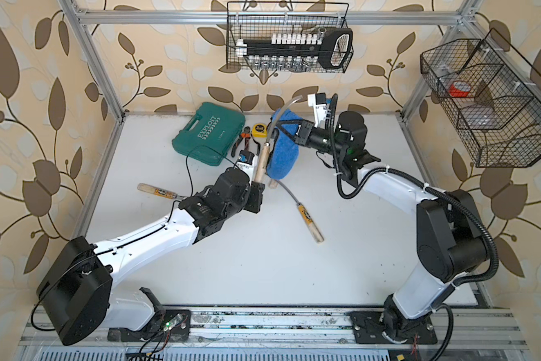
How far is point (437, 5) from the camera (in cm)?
91.8
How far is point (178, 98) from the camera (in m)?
1.21
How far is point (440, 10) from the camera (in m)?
0.93
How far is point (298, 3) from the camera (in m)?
0.92
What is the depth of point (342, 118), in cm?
69.5
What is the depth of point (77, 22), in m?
0.94
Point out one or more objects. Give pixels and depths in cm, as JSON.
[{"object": "red item in basket", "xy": [455, 92], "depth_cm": 82.6}, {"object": "black socket bit holder", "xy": [330, 49], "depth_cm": 85.3}, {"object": "green plastic tool case", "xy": [210, 136], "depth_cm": 109.1}]
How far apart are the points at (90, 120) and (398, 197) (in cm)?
100.2
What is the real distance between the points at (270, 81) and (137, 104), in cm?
55.4
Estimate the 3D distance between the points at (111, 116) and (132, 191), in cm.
40.3
